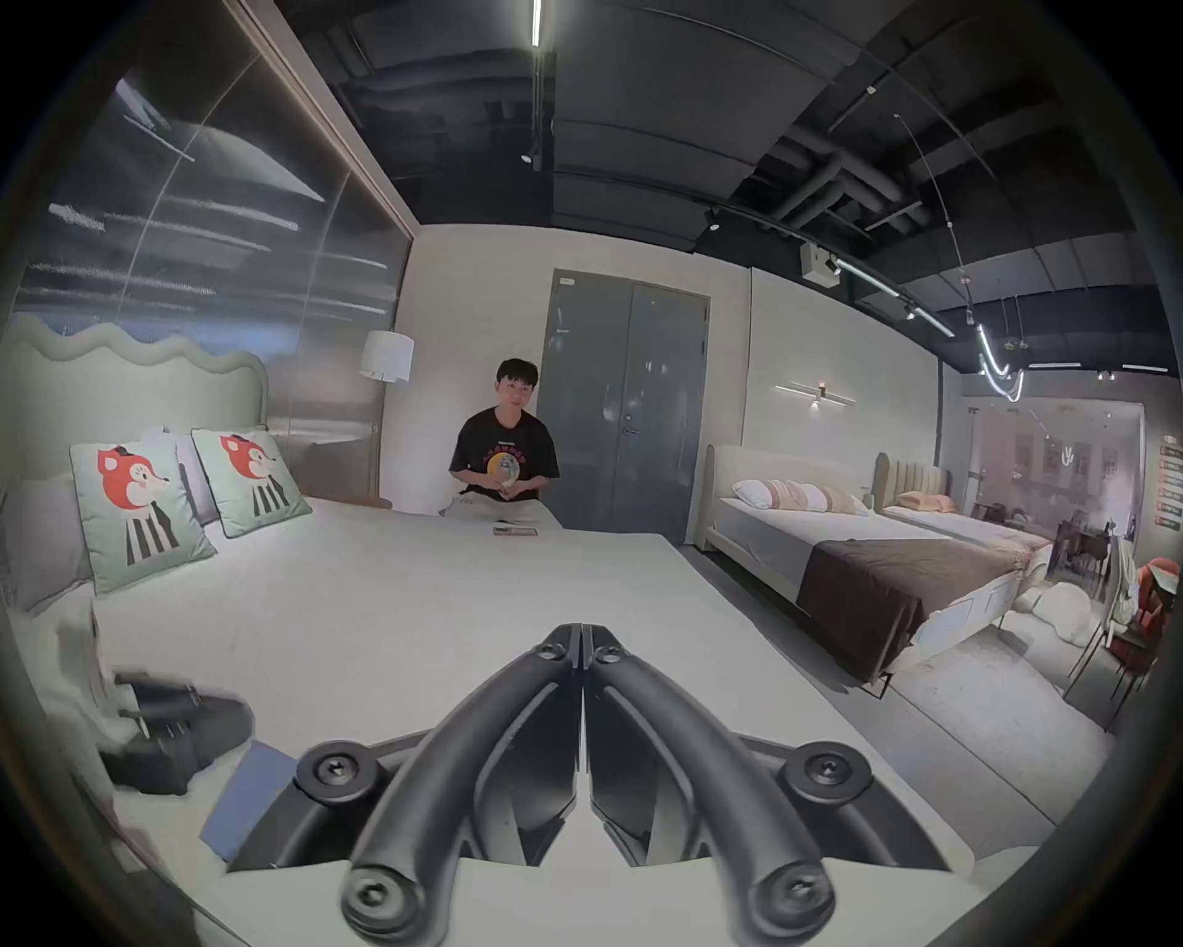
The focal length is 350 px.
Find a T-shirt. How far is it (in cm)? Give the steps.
Location: (519, 452)
Edge pixels: (459, 434), (556, 458)
Size in pixels = sqrt((556 - 459)^2 + (458 - 434)^2) = 100 px
True size ≈ 49.8 cm
Depth = focal length * true size / size in pixels = 350 * 49.8 / 100 = 174.3 cm
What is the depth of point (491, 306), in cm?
269.2
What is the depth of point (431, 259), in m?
2.563
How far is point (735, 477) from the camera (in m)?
2.863
